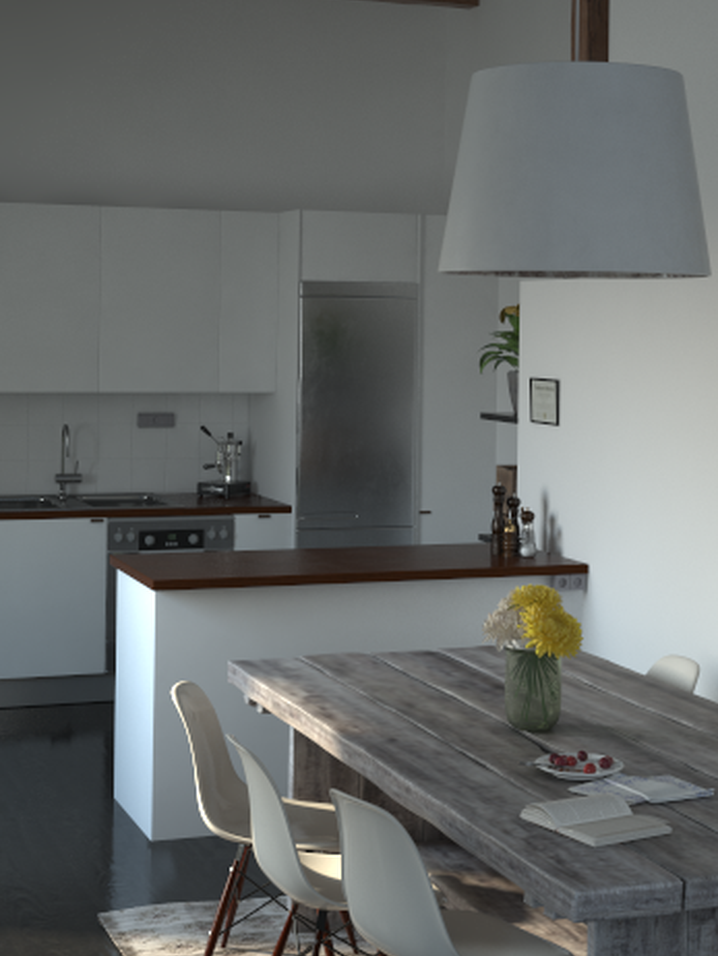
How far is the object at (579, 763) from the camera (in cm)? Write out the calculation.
Edge pixels: (537, 766), (619, 762)
Real size ≈ 19.2 cm
Size in pixels = √((619 - 537)² + (766 - 762)²) = 82 px
Focal length ≈ 1830 px
Distance from the camera = focal length · real size / size in pixels = 1830 · 19.2 / 82 = 428.5 cm
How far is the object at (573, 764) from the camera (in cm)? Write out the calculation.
Edge pixels: (537, 769), (622, 764)
Real size ≈ 19.6 cm
Size in pixels = √((622 - 537)² + (769 - 764)²) = 85 px
Distance from the camera = focal length · real size / size in pixels = 1830 · 19.6 / 85 = 422.0 cm
